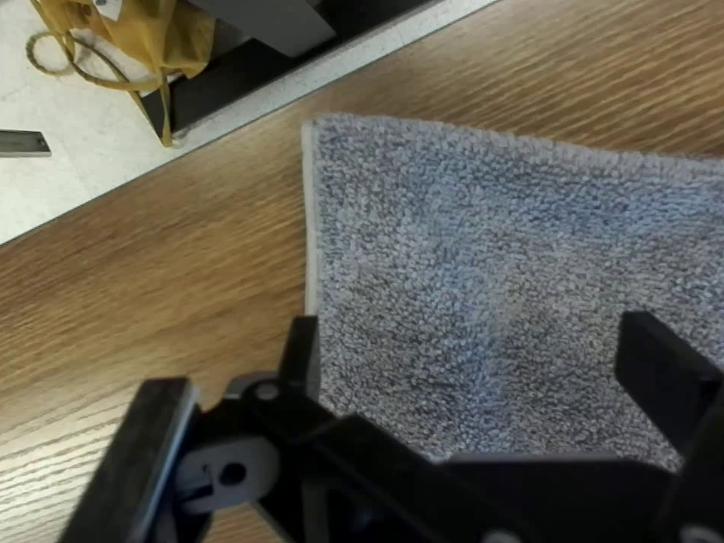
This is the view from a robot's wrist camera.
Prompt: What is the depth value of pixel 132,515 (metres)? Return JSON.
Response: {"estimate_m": 0.083}

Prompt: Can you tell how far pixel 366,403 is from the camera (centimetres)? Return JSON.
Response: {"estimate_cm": 24.3}

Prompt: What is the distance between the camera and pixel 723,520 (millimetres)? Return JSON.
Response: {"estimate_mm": 70}

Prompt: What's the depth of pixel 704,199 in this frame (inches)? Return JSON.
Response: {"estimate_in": 7.4}

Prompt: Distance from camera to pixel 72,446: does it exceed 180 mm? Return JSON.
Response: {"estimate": true}

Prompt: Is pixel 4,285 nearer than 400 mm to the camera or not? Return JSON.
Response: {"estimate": true}

